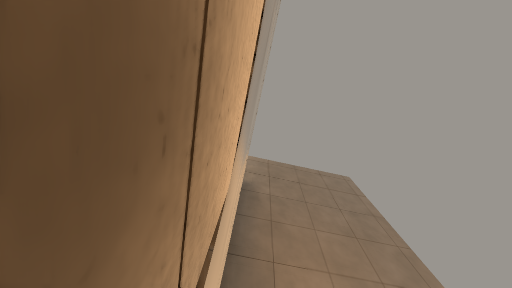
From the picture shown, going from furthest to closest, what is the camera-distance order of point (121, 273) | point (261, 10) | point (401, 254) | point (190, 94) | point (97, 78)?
point (401, 254) → point (261, 10) → point (190, 94) → point (121, 273) → point (97, 78)

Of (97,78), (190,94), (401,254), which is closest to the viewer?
(97,78)

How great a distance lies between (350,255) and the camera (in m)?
1.115

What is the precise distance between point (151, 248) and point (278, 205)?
4.136ft

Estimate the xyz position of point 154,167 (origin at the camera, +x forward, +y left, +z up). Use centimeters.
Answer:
(20.8, 11.5, -2.7)

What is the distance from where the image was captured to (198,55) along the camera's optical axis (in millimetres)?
266

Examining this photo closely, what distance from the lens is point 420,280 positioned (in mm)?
1052

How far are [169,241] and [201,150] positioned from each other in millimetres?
176

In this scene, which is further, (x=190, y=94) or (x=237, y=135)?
(x=237, y=135)

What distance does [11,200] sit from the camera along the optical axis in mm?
84

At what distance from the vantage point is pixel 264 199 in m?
1.454

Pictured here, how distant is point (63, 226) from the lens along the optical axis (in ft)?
0.367

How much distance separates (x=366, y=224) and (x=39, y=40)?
1.786m

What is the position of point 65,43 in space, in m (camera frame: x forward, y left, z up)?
(0.092, 0.095, 0.050)

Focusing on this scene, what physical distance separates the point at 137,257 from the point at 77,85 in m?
0.202

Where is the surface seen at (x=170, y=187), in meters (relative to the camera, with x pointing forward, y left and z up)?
(0.267, 0.125, -0.064)

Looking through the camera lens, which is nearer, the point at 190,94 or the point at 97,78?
the point at 97,78

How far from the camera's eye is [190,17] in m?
0.217

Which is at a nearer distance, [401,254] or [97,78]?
[97,78]

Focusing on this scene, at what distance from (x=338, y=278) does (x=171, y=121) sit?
45.91 inches

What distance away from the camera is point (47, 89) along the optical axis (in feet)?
0.290

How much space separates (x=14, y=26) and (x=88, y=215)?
114 mm

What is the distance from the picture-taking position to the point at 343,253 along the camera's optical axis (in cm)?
111.8
